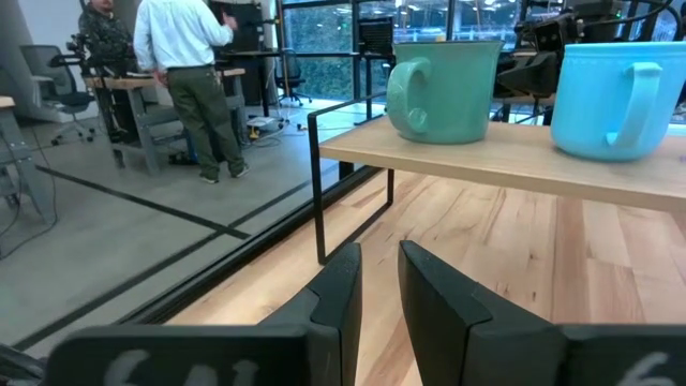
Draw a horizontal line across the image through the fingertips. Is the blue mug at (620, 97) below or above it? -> Above.
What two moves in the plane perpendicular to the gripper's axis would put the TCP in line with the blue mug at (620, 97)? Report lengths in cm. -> 19.7 cm to the right, 3.8 cm up.
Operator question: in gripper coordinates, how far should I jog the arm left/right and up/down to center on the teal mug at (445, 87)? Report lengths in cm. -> 8.2 cm to the right, 4.1 cm up.
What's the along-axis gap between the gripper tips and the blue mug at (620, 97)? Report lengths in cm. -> 17.5 cm.
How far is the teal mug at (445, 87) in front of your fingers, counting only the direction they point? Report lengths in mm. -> 247 mm.
